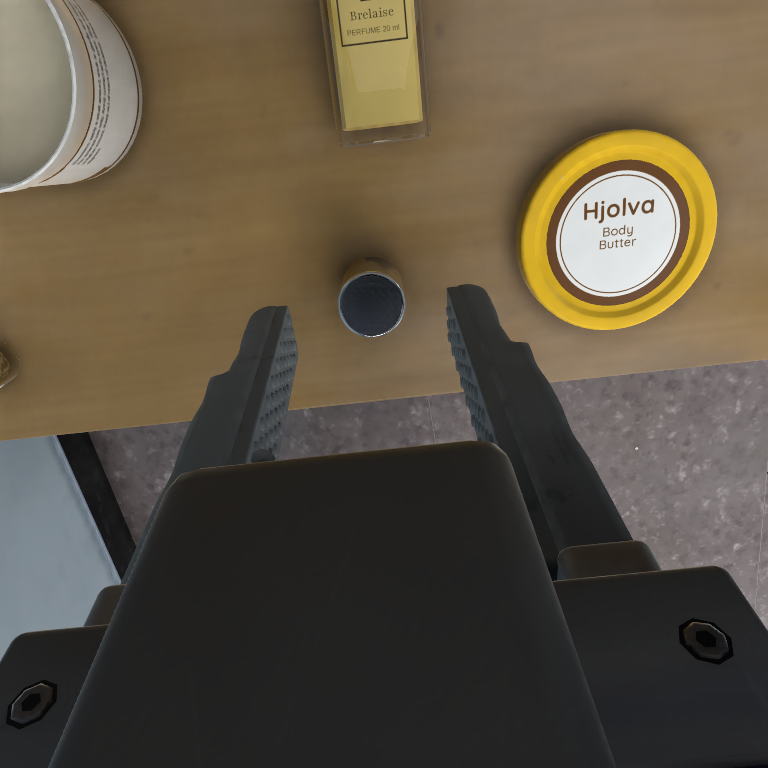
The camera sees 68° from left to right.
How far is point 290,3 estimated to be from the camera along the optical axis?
0.597ft

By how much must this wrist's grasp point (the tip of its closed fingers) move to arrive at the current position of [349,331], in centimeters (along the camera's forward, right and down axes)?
(5.6, -1.0, -0.2)

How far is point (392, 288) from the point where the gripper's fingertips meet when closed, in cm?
2.5

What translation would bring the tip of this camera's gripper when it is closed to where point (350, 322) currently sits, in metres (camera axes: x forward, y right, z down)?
(0.024, -0.007, -0.002)

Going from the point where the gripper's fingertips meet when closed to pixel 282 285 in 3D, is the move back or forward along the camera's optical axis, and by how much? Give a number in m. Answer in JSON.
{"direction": "forward", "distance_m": 0.048}

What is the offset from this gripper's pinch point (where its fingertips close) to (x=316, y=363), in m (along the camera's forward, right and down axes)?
(0.060, -0.023, 0.010)

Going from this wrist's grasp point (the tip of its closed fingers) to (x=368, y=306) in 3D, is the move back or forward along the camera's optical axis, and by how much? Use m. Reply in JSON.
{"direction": "forward", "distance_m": 0.022}

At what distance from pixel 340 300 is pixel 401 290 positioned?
0.068 ft

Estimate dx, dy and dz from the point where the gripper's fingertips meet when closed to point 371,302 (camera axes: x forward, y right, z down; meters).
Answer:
(0.022, 0.000, -0.009)

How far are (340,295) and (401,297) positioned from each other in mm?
20

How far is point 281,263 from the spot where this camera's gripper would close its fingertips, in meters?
0.06

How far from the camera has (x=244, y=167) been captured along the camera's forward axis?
200 mm

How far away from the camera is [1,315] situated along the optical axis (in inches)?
8.62

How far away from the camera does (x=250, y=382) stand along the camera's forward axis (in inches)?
4.98

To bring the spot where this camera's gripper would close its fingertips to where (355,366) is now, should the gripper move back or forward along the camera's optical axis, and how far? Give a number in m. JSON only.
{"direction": "forward", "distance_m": 0.061}

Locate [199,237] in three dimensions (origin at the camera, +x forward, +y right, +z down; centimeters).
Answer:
(20.9, -6.8, -5.4)

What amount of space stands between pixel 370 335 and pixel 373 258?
3.3 cm

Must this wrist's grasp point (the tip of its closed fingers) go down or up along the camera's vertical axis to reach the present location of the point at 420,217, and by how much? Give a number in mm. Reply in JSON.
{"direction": "up", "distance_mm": 43}

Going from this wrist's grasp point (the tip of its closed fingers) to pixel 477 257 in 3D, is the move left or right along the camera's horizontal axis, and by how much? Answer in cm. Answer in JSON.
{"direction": "right", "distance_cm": 3.9}

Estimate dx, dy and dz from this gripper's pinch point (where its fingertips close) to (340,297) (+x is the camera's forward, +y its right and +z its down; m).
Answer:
(0.021, -0.010, -0.010)
